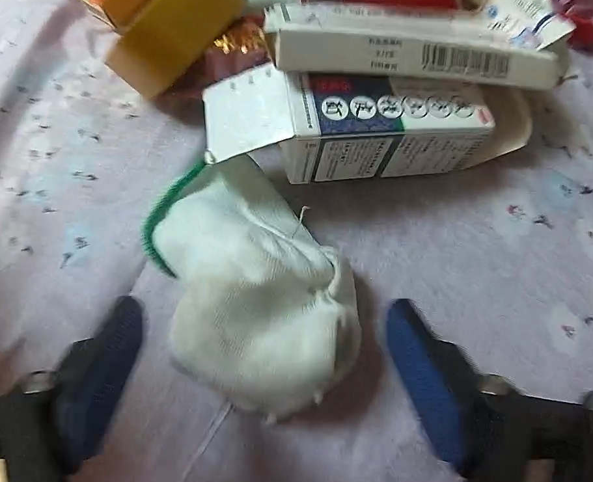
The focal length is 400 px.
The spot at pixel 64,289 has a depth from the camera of 164 millimetres.
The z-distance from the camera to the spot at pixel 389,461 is 130 millimetres.
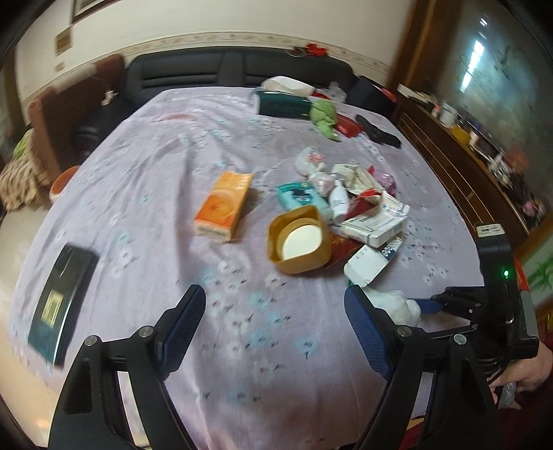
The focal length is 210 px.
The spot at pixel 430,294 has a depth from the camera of 246 millimetres.
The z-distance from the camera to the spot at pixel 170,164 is 320 millimetres.
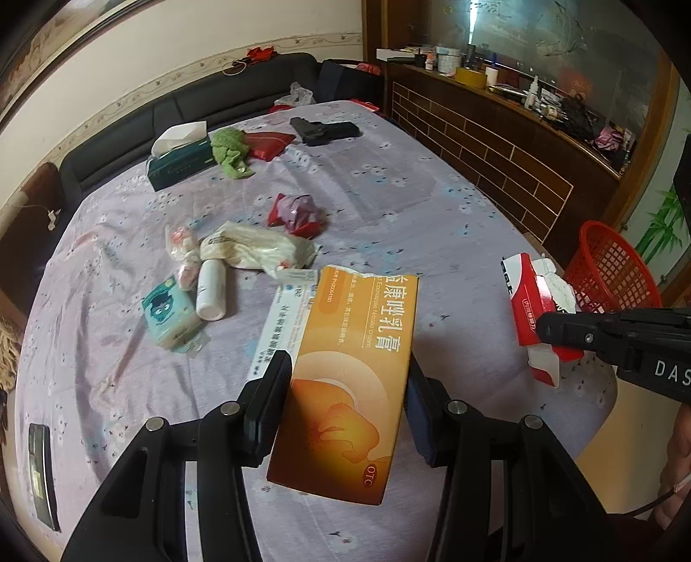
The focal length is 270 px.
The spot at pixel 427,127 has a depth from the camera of 869 millimetres.
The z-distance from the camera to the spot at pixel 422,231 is 302 millimetres.
